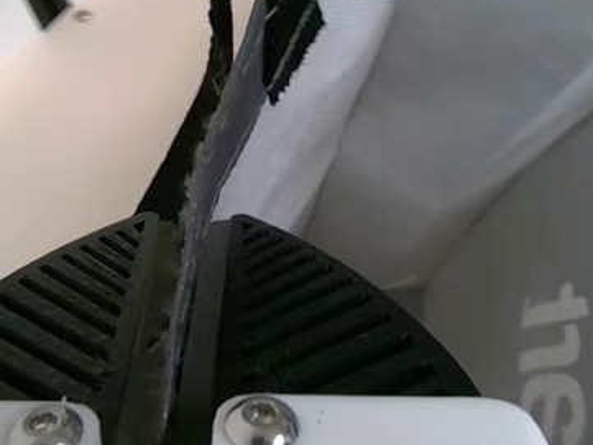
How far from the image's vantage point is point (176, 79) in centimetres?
56.7

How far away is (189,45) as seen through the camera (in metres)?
0.581

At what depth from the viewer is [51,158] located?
536 millimetres

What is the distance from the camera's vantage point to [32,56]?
1.876ft

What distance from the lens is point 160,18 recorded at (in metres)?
0.590

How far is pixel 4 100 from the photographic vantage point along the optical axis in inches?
21.79

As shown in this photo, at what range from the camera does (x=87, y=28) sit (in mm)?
584

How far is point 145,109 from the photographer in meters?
0.556

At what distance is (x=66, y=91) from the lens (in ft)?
1.835
